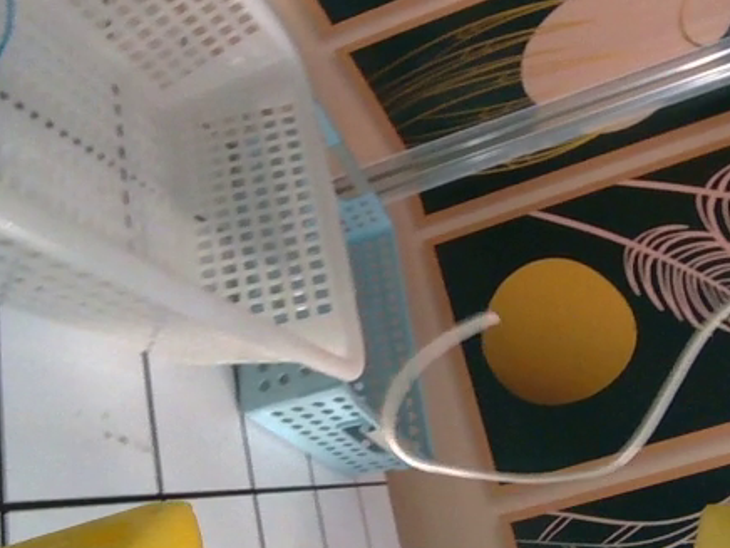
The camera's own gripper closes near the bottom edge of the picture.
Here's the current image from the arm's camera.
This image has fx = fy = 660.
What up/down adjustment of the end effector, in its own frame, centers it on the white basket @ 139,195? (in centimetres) Down 5.5 cm
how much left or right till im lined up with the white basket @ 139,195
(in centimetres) Left 18.9 cm
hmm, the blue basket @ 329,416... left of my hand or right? Left
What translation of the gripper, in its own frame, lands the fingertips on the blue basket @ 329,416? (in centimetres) Left 7.9 cm, down 21.4 cm, forward 31.5 cm
